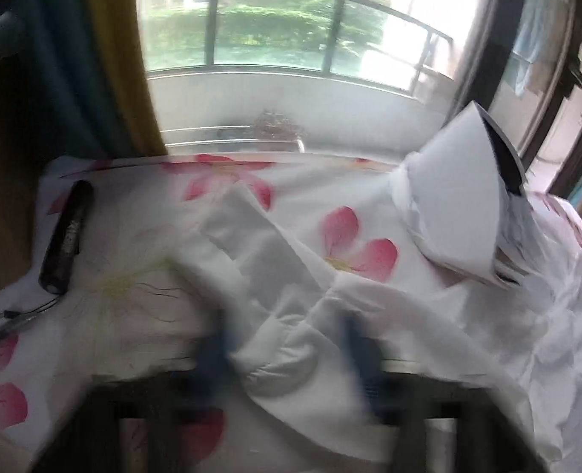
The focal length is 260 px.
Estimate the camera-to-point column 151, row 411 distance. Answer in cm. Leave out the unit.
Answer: 5.3
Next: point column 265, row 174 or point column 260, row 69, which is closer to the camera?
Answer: point column 265, row 174
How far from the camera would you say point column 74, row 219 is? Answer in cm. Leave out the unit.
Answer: 13.4
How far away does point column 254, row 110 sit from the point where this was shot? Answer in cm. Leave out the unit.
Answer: 144.7
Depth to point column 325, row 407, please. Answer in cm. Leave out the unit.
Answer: 9.4
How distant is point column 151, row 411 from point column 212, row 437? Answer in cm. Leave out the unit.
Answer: 5.4
